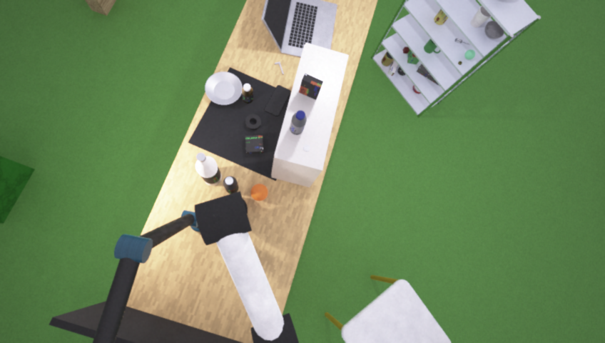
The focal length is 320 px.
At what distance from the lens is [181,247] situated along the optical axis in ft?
4.235

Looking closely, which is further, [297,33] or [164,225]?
[297,33]

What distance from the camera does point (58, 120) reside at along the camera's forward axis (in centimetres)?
208.9

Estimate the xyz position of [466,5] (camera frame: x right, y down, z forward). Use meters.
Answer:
(0.921, -0.933, 1.800)

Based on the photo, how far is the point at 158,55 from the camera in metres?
2.296

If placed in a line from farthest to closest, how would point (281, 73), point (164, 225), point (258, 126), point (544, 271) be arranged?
1. point (544, 271)
2. point (281, 73)
3. point (258, 126)
4. point (164, 225)

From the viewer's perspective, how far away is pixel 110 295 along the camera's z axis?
655 millimetres

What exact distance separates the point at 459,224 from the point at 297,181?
4.902ft

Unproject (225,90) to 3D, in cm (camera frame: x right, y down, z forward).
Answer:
(-35.8, -37.5, 148.1)

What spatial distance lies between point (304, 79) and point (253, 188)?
494 mm

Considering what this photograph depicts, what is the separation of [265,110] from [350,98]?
111.1cm

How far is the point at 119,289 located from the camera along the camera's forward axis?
0.655 m

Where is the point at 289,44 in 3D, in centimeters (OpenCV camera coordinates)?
(-6.5, -62.4, 157.7)

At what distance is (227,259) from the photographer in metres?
0.708

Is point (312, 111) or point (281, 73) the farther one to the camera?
point (281, 73)

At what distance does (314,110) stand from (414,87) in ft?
5.149

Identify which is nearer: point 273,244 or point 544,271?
point 273,244

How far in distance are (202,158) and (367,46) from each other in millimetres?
1948

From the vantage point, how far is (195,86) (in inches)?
89.55

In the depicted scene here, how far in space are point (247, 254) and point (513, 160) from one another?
97.98 inches

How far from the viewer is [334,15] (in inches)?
65.24

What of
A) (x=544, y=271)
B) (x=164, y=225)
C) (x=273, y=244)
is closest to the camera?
(x=164, y=225)

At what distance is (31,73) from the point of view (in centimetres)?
214.2
